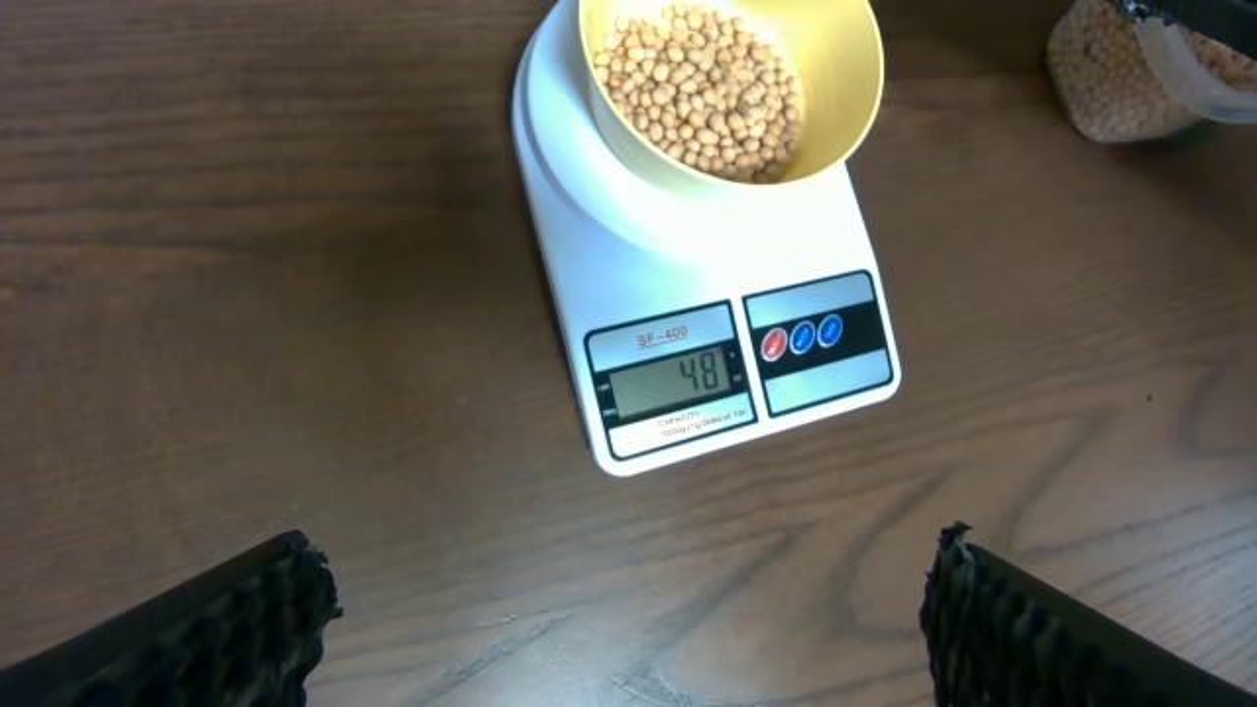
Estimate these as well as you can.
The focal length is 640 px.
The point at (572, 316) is 2.2 centimeters above the work surface.
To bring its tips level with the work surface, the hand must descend 18.0 centimeters.
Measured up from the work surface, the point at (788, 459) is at 0.0 centimeters.
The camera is 27.7 centimeters above the work surface.
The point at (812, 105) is 4.8 centimeters above the work surface.
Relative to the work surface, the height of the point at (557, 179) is 3.1 centimeters.
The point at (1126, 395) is 0.0 centimeters above the work surface.
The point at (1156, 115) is 4.3 centimeters above the work surface.
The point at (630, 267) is 2.4 centimeters above the work surface.
